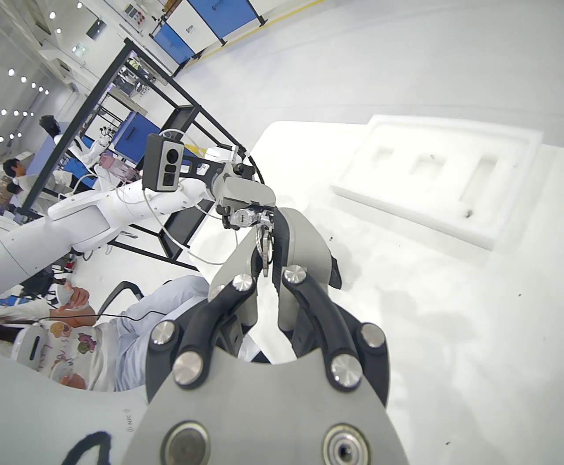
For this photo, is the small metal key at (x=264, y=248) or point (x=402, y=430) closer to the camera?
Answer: small metal key at (x=264, y=248)
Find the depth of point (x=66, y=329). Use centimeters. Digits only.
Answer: 66.3
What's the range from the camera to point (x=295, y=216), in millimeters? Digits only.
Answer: 114
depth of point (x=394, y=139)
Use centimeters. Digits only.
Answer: 43.3
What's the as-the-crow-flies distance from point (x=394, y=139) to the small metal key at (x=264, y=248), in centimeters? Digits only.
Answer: 45.6
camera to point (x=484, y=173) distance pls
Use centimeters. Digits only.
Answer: 32.0
